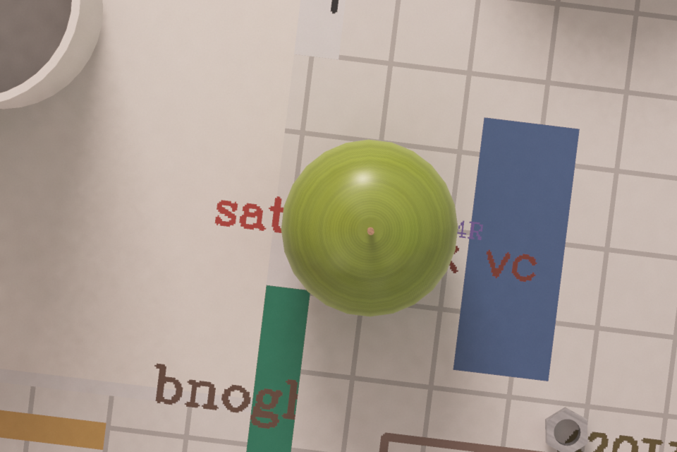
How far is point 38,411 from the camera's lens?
108.5cm

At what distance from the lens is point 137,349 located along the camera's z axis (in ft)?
3.556

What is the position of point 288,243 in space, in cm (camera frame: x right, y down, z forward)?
(-1.9, 0.7, 103.9)

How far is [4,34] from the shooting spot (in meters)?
1.076

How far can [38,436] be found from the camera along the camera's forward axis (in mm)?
1085

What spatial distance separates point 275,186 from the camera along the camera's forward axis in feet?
3.549

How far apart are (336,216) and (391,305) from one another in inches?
1.68

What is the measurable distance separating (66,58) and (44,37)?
0.076 m

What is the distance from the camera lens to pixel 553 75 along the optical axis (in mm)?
1080

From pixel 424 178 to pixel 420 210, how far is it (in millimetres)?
14

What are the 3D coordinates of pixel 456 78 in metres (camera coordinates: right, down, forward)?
(0.047, -0.058, 1.080)

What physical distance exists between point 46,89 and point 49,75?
3.8 centimetres

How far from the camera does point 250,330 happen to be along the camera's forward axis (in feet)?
3.555

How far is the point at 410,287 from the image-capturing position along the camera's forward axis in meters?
1.031

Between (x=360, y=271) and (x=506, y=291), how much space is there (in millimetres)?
84

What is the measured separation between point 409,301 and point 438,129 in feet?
0.263

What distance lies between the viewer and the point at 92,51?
1.075m

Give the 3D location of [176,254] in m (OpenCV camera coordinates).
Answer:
(-0.064, 0.011, 1.083)
